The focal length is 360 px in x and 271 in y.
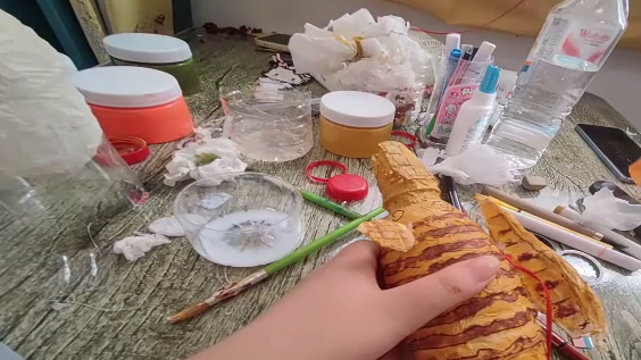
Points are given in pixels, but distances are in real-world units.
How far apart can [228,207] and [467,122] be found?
0.708 ft

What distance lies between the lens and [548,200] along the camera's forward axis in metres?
0.291

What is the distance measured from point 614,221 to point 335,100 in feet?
0.893

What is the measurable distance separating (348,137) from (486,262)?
227 mm

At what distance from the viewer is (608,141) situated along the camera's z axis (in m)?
0.387

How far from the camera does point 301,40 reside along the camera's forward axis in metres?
0.385

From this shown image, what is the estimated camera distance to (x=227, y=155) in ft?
0.971

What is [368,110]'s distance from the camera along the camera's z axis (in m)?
0.326

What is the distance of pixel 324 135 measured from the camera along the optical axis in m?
0.347

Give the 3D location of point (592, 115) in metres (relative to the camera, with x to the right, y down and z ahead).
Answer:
(0.414, -0.141, 0.482)

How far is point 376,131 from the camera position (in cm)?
33.6

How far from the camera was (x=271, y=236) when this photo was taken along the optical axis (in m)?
0.251

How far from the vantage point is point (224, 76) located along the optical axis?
1.615 ft

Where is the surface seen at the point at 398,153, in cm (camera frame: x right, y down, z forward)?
(4.2, -1.9, 19.8)

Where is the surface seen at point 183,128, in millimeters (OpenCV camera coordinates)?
(-105, -55, 363)
